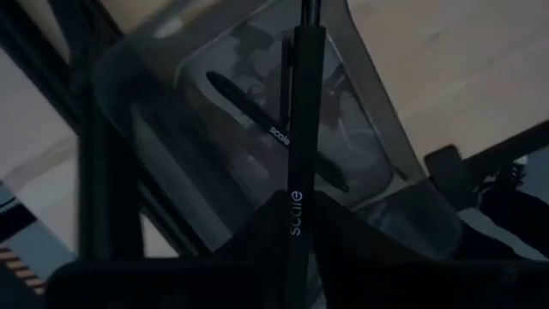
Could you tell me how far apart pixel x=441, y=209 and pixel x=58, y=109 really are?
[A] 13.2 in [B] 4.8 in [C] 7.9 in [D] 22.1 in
A
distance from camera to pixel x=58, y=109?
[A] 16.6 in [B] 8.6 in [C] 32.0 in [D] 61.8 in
B
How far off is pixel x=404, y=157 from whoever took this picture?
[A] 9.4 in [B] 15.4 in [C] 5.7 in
A
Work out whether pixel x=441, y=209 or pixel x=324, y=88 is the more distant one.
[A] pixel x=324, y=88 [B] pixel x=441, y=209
B
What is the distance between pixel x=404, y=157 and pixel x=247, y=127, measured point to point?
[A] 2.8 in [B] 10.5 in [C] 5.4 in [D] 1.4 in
C
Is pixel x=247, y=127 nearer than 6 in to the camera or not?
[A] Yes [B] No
B
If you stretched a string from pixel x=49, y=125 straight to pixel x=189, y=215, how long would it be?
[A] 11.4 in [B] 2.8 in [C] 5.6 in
C
